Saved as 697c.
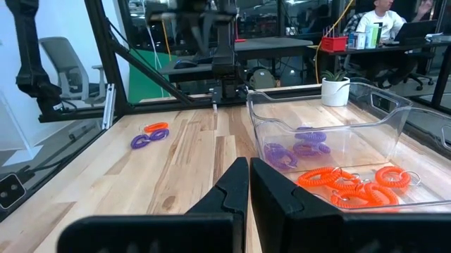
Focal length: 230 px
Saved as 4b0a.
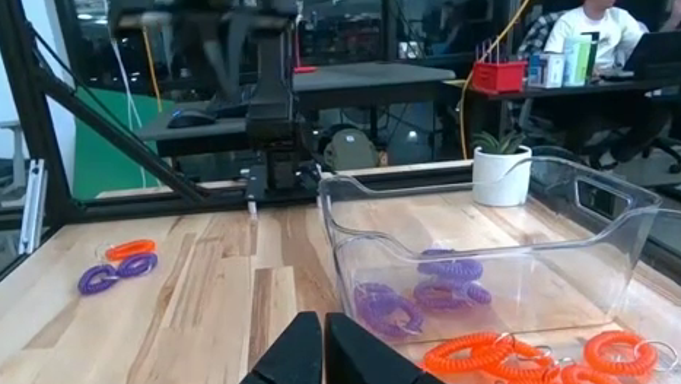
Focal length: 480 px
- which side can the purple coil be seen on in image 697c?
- right
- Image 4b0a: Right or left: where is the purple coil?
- right
